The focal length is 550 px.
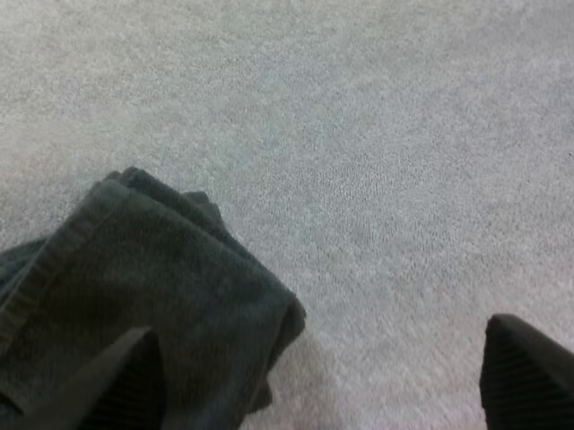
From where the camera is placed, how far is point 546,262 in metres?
0.39

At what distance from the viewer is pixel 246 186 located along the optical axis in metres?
0.39

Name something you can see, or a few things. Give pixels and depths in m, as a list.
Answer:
- towel (135, 287): 0.298 m

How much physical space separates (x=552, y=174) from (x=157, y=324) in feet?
0.99

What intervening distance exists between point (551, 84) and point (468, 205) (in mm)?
125

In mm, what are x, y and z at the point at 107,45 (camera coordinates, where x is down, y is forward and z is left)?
(-134, 410, 142)

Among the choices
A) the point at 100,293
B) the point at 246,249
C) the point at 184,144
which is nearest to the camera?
the point at 100,293

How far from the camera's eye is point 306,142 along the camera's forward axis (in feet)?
1.32

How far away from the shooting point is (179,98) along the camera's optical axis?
404 millimetres

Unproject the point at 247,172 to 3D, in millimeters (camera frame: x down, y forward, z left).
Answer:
(-38, 393, 36)

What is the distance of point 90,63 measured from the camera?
1.330ft

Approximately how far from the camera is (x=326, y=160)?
0.40 metres

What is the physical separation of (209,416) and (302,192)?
0.559 feet

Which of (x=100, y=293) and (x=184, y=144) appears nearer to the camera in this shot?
(x=100, y=293)

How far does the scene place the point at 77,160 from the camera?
38.4 centimetres

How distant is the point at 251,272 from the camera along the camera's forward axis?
31.2cm

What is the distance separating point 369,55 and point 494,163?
0.414 feet

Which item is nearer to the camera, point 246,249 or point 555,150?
point 246,249
